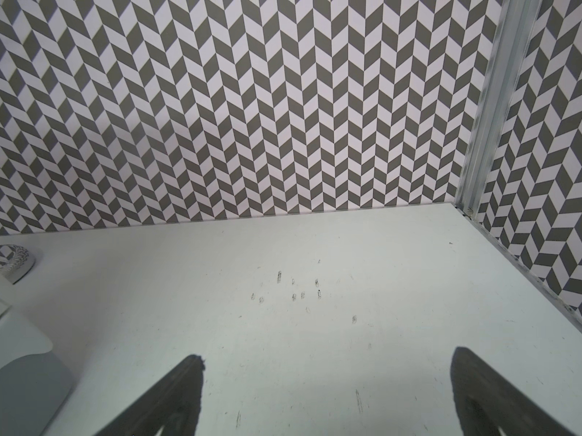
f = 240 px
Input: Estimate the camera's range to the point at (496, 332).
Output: 0.234 m.
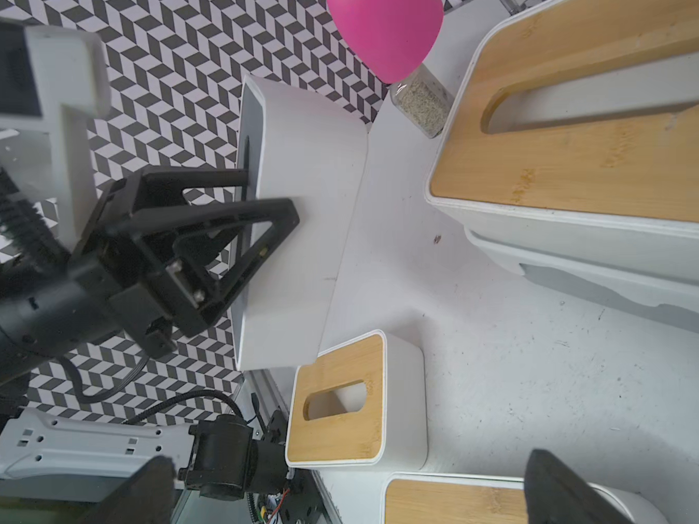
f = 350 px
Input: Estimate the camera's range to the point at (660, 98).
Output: 0.158 m.
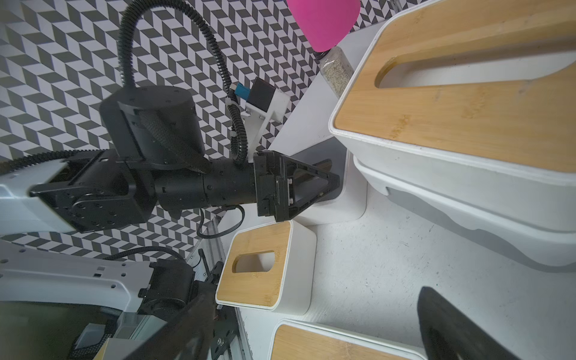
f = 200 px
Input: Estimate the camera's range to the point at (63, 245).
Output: 0.482 m.
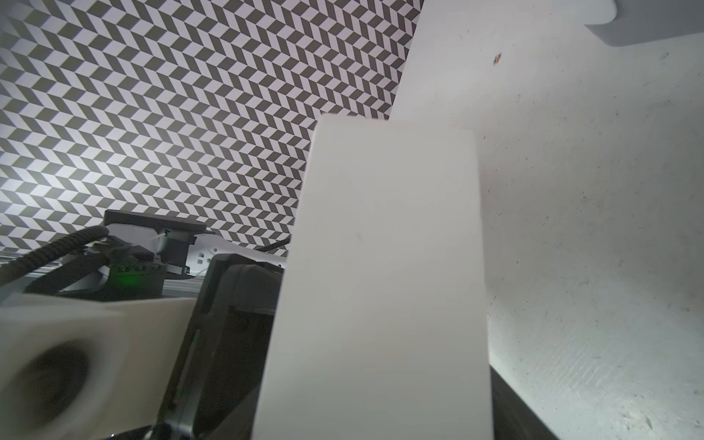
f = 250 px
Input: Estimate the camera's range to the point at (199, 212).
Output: 0.595 m.
